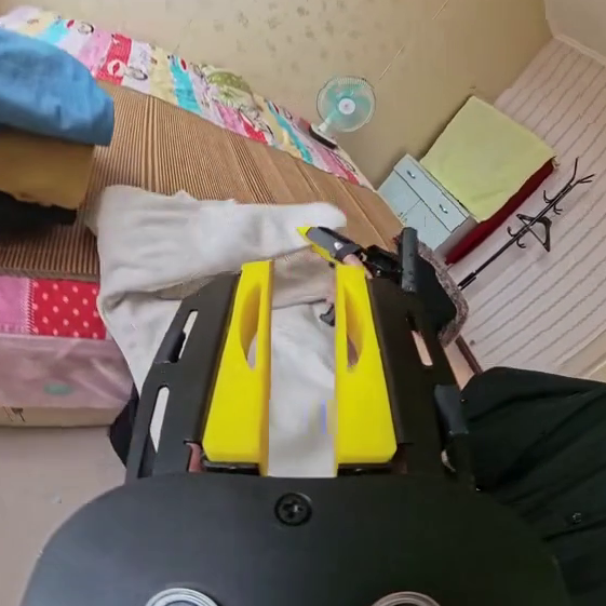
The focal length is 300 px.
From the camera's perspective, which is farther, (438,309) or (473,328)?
(473,328)

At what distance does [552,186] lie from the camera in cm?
200.1

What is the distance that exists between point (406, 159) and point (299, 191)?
204.0 centimetres

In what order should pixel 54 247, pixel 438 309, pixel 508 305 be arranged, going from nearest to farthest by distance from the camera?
pixel 54 247, pixel 438 309, pixel 508 305

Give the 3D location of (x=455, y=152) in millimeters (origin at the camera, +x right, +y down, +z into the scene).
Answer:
(1418, -1364, 2387)

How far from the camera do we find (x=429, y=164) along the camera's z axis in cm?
257.6

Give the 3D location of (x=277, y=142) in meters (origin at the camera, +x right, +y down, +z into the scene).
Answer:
(-0.132, -0.791, 1.370)

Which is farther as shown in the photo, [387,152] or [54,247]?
[387,152]

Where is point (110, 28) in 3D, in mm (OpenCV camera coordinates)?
(-1088, -1471, 1032)

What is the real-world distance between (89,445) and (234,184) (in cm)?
93.3

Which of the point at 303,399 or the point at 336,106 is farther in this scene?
the point at 336,106

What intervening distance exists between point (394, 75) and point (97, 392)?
263.8cm

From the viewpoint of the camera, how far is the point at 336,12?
138.6 centimetres

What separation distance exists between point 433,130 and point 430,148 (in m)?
0.19

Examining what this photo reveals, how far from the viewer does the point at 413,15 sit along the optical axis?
1.48 metres

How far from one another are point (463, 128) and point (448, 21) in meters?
1.01

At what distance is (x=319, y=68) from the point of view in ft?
5.62

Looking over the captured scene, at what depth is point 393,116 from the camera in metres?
2.23

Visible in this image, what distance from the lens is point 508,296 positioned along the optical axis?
94.65 inches

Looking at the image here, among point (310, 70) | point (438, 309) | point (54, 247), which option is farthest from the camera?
point (310, 70)

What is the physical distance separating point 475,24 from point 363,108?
1.44 meters

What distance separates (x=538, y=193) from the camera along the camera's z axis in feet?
6.85

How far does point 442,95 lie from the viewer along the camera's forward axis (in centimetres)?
215.6
